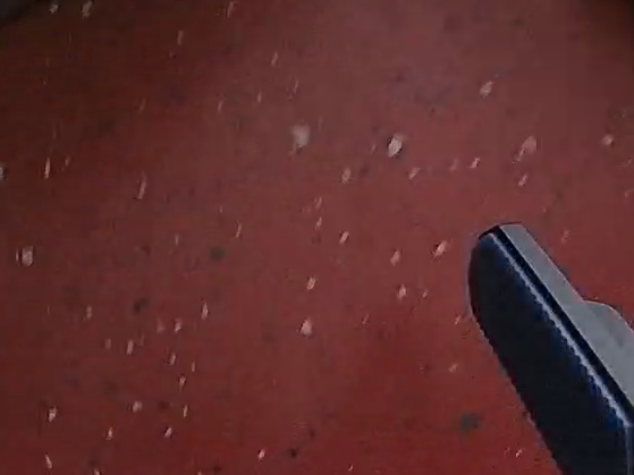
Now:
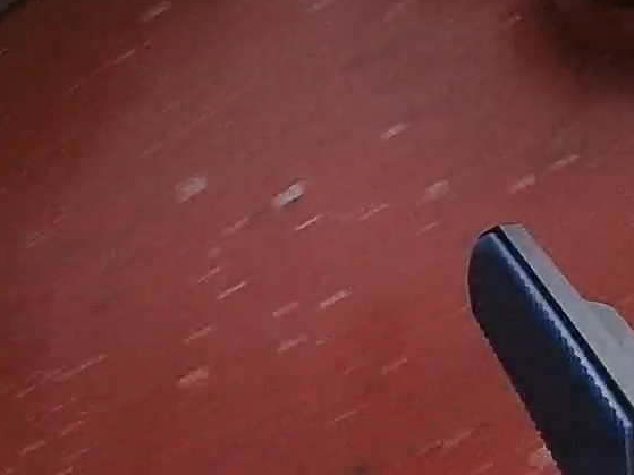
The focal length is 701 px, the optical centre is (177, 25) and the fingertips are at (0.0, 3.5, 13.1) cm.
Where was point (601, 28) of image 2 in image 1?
out of view
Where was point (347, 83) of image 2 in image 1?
[433, 45]
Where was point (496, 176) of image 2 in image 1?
[572, 137]
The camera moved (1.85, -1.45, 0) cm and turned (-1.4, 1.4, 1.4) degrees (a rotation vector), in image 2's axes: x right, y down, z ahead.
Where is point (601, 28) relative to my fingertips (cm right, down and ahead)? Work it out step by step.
Match in image 1: out of view, so can't triangulate
Depth by eye ≈ 15.8 cm
Right of the camera ≈ 11.0 cm
Down from the camera ≈ 0.1 cm
From the fingertips = (right, down, depth) - fingertips = (11.0, 0.1, 15.8) - (0.0, 3.5, 13.1) = (11.0, -3.4, 2.7) cm
If I closed now, would that point be between the fingertips? no
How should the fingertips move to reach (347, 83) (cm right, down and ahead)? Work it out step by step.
Match in image 1: (433, 45)
Lens distortion: too large to triangulate
Depth by eye ≈ 16.1 cm
Right of the camera = (x - centre x) · depth / focal length = (347 - 177) · 16.1 / 701 = 3.9 cm
Down from the camera = (y - centre y) · depth / focal length = (83 - 25) · 16.1 / 701 = 1.3 cm
From the fingertips = (right, down, depth) - fingertips = (3.9, 1.3, 16.1) - (0.0, 3.5, 13.1) = (3.9, -2.2, 3.0) cm
If I closed now, would that point be between the fingertips? no
